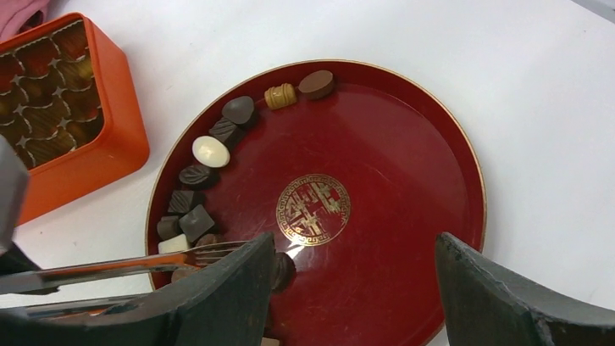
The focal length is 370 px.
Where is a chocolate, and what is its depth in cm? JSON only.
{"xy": [198, 175], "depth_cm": 35.0}
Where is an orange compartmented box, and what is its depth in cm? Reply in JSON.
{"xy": [70, 118], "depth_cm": 36.8}
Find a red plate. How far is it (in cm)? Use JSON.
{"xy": [362, 152], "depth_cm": 35.1}
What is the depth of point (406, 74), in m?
0.38
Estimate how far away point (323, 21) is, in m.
0.42
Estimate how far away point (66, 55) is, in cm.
40.9
